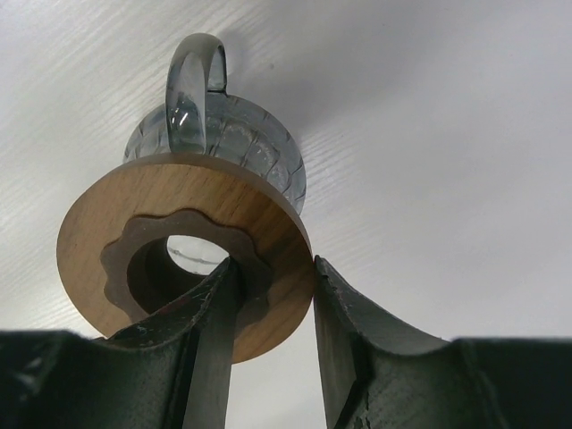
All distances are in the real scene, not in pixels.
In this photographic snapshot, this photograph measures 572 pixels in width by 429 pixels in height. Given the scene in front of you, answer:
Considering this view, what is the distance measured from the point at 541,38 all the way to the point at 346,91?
10.9 cm

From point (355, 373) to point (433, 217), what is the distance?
0.202 meters

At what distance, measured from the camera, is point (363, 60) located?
0.196m

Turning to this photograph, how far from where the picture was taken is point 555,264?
26.5 centimetres

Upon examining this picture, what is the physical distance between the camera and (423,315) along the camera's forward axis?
0.289 metres

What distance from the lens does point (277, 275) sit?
134 millimetres

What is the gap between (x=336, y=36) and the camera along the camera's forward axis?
19.0cm

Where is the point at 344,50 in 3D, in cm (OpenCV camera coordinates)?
(3.3, -9.3, 19.4)

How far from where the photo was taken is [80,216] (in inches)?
4.74

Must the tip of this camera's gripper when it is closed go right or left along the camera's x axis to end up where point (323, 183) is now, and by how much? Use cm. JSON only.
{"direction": "right", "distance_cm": 2.9}

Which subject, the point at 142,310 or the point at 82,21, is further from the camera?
the point at 82,21

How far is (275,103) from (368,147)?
0.064m

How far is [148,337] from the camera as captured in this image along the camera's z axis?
0.068m

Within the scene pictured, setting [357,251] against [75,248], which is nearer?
[75,248]

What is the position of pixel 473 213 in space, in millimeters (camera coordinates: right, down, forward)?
(131, -3, 243)

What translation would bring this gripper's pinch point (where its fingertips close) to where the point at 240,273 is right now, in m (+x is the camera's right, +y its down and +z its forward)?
(-0.013, 0.001, -0.017)

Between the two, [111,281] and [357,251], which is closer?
[111,281]

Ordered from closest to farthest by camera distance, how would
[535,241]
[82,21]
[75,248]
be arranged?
[75,248] → [82,21] → [535,241]

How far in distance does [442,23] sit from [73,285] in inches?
8.65

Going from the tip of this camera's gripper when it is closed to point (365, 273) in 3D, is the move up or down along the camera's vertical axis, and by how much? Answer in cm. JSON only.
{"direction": "down", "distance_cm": 2.2}

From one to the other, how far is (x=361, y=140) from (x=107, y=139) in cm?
15.8

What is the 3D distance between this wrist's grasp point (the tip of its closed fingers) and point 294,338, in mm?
173

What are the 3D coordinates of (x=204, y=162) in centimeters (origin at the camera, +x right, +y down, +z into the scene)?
(-2.7, -1.8, 11.6)

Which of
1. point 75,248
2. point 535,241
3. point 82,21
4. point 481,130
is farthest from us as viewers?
point 535,241

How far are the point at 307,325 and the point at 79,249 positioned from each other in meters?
0.206

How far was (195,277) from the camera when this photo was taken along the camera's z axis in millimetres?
163

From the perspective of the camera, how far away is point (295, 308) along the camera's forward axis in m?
0.143
